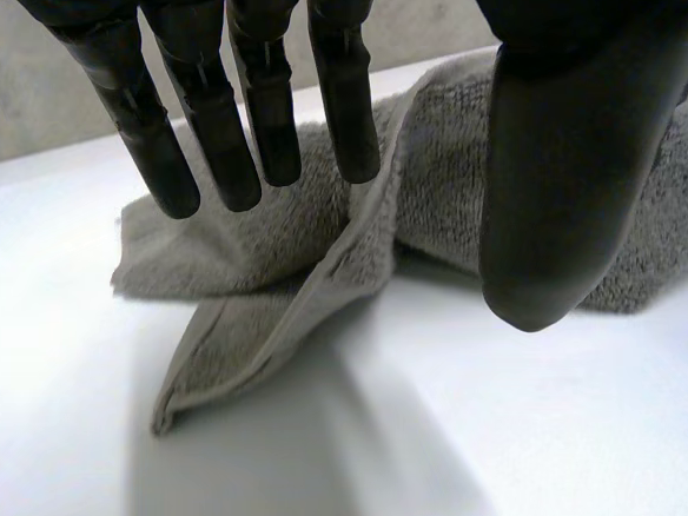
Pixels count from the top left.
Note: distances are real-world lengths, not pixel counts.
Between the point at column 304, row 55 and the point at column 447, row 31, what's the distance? ~25.3 centimeters
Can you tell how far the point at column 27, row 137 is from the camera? ~64.8 centimeters
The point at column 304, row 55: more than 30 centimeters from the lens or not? yes
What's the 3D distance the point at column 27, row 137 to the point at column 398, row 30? ~58.6 centimeters
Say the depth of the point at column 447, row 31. ~78.1 centimeters
